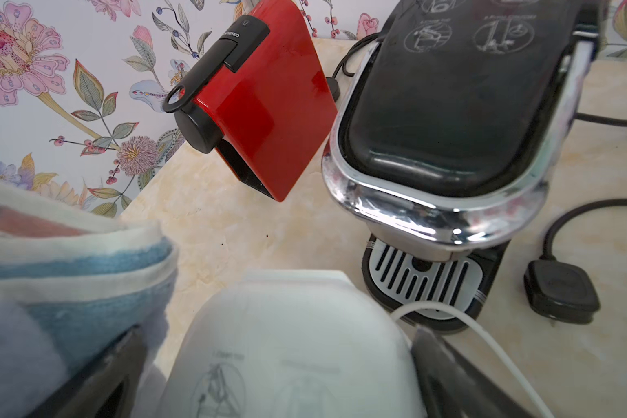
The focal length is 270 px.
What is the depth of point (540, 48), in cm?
11.2
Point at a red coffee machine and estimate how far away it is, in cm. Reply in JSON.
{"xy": [252, 107], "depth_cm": 33.9}
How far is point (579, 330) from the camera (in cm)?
23.5
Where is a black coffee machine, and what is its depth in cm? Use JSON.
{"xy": [459, 105], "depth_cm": 11.7}
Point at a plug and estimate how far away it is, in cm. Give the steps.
Location: (559, 287)
Edges: (552, 318), (571, 264)
Size in the image = √((571 − 552)² + (318 − 264)²) = 57 px
Actual size ≈ 4.6 cm
Distance = focal length × actual size / size in the image = 270 × 4.6 / 57 = 21.8 cm
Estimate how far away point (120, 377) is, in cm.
8.2
